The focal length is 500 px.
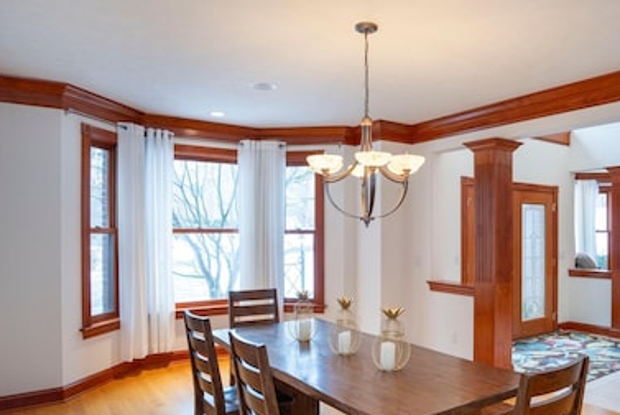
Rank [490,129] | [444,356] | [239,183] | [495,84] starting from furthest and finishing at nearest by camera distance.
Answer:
[239,183], [490,129], [495,84], [444,356]

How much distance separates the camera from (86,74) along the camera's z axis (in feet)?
13.0

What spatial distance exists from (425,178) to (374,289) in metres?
1.29

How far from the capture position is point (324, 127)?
5.50m

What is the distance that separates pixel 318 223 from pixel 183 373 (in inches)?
80.2

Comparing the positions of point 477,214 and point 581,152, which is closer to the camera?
point 477,214

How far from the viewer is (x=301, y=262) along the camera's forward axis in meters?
5.70

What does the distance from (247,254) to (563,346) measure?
3901 mm

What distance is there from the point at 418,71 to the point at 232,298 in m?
2.14

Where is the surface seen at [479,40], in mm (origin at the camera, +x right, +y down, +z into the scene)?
(1009, -985, 2889)

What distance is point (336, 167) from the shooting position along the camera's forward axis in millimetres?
2937

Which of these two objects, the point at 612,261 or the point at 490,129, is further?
the point at 612,261

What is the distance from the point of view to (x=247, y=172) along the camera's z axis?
5447 millimetres

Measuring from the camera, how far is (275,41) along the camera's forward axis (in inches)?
122

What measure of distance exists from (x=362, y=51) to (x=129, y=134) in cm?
268

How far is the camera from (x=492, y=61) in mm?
3226

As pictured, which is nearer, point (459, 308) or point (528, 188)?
point (459, 308)

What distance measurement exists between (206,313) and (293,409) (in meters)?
2.55

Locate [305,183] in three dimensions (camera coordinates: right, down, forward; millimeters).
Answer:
(-23, -261, 5749)

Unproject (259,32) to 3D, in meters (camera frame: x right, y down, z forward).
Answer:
(-0.27, -0.99, 2.97)

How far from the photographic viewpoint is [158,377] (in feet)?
15.9

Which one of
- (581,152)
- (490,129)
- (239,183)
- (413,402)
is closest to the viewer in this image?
(413,402)

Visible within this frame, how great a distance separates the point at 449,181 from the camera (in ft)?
18.8
